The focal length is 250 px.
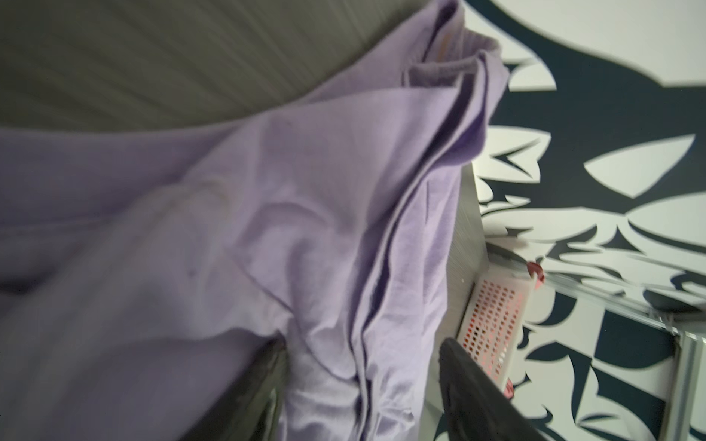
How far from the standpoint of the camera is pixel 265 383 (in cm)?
7.8

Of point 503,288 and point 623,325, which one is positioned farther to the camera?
point 623,325

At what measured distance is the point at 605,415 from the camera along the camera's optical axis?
2.015 ft

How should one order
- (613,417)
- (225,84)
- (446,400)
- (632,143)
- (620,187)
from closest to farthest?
(225,84)
(446,400)
(632,143)
(620,187)
(613,417)

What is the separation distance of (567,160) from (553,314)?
25.06 inches

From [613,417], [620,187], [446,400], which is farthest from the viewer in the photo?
[613,417]

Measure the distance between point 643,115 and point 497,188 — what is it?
21.0 cm

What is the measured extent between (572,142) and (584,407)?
2.434ft

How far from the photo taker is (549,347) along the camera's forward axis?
701 millimetres

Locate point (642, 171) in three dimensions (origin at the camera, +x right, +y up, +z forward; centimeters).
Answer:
(30.5, 4.9, 25.2)

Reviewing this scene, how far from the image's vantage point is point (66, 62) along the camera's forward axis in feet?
0.148

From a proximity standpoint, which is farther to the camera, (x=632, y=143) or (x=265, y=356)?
(x=632, y=143)

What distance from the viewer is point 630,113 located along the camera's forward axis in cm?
20.1

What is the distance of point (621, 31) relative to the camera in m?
0.153

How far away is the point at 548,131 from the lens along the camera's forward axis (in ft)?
0.832

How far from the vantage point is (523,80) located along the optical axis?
0.212 metres

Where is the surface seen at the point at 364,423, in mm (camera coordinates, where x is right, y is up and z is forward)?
(6, -101, 137)

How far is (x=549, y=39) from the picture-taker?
174 mm

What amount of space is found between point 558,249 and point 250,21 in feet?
2.267

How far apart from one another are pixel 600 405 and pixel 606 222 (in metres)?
0.551

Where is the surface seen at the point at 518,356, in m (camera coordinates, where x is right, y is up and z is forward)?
(0.485, -0.370, 0.731)

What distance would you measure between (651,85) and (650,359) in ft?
2.567

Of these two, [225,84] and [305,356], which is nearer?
[225,84]
